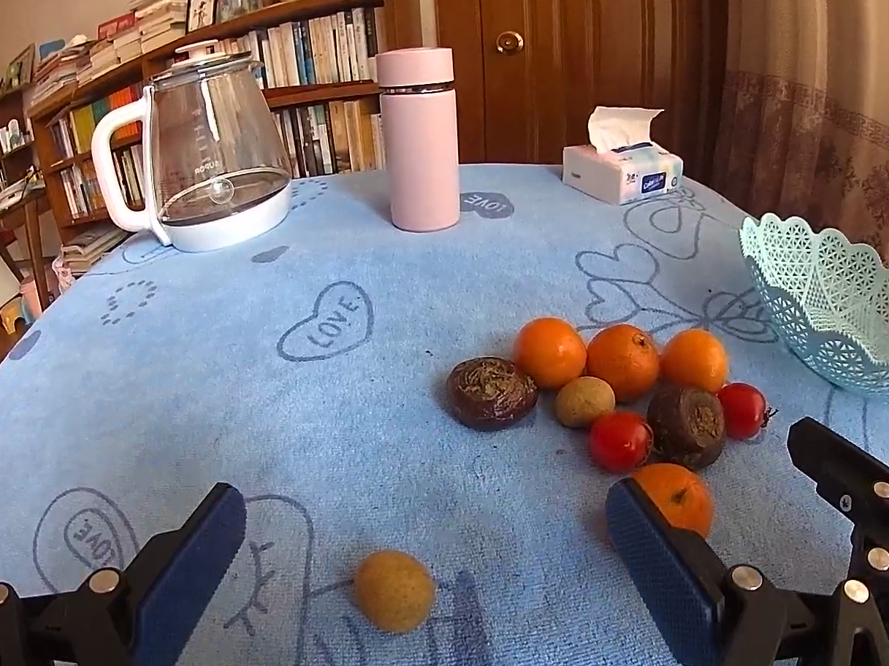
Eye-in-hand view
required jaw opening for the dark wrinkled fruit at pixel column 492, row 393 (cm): 4.1
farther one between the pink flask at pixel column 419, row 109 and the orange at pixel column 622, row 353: pink flask
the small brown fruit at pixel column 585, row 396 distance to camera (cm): 19.3
